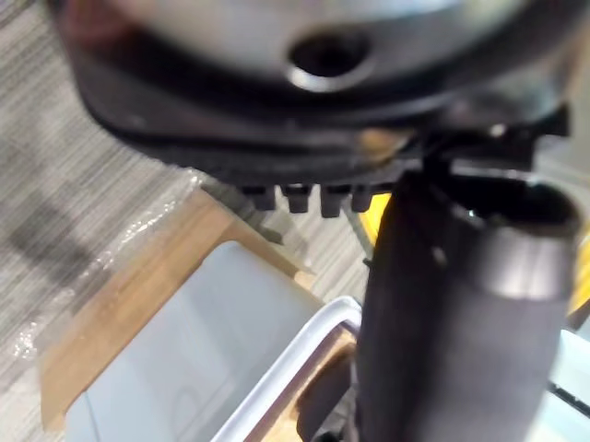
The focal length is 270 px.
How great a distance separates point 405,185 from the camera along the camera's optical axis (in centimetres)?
5.8

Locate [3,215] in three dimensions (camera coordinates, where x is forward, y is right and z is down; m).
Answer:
(0.515, -0.581, -0.039)

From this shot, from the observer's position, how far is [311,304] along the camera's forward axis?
392 millimetres

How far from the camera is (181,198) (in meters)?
0.681

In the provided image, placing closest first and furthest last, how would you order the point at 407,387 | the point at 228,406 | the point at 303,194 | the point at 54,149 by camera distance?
1. the point at 407,387
2. the point at 303,194
3. the point at 228,406
4. the point at 54,149

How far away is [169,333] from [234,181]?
1.753 feet

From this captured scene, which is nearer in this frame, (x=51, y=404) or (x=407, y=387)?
(x=407, y=387)

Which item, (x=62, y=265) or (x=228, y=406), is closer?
(x=228, y=406)

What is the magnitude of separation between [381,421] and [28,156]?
71.3cm

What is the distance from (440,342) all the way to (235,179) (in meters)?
0.055

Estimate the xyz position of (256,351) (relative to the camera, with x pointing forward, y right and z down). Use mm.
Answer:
(386, -71, 161)

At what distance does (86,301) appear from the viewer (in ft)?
2.206

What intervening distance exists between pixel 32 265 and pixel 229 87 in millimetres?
798

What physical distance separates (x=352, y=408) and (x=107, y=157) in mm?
699

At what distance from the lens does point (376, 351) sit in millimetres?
64

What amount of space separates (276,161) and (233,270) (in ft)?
1.540

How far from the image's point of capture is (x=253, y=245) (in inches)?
21.23

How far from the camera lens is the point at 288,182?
6.7 cm

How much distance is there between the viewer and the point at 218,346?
16.96 inches

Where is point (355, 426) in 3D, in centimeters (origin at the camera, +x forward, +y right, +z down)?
(7.4, 1.3, 5.1)

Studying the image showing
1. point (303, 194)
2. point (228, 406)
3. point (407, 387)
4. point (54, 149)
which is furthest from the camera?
point (54, 149)

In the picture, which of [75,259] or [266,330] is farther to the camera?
[75,259]

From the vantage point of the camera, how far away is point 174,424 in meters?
0.399
